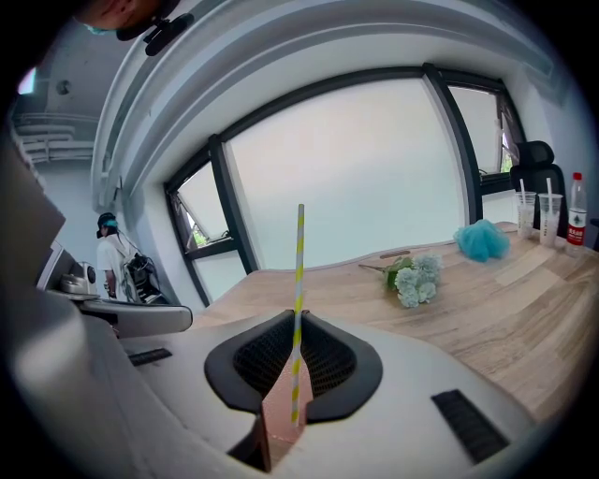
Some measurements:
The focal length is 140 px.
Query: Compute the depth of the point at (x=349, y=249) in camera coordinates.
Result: 88.2 cm
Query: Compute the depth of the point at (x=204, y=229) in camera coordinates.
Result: 131.0 cm
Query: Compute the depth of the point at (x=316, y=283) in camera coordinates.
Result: 44.1 cm
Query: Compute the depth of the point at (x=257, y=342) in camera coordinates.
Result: 6.5 cm
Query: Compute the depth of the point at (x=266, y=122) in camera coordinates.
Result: 82.3 cm
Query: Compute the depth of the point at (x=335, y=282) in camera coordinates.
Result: 42.1 cm
